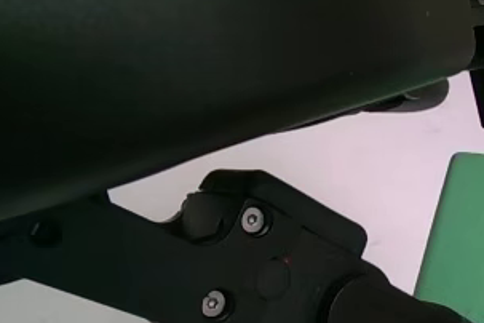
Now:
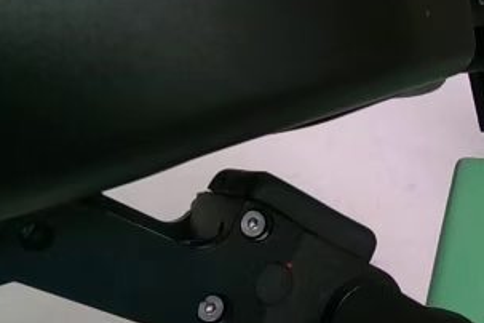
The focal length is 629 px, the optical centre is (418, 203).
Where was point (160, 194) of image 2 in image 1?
[336, 180]
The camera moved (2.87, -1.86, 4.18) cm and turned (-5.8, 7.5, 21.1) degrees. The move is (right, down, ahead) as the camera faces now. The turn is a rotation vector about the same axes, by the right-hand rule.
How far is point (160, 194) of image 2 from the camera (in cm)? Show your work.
Match in image 1: (336, 180)
Lens distortion: small
With the camera's turn undone = (336, 180) rotated by (5.8, -7.5, -21.1) degrees = (237, 163)
Shift in x = 237 − 160 = 77 px
Pixels from centre = 237 − 418 = -181 px
Depth = (focal length × move right − pixels from centre × move ahead) ÷ shift = (629 × 2.87 − (-181) × 4.18) ÷ 77 = (1805.23 − (-756.58)) ÷ 77 = 2561.81 ÷ 77 = 33.3 cm
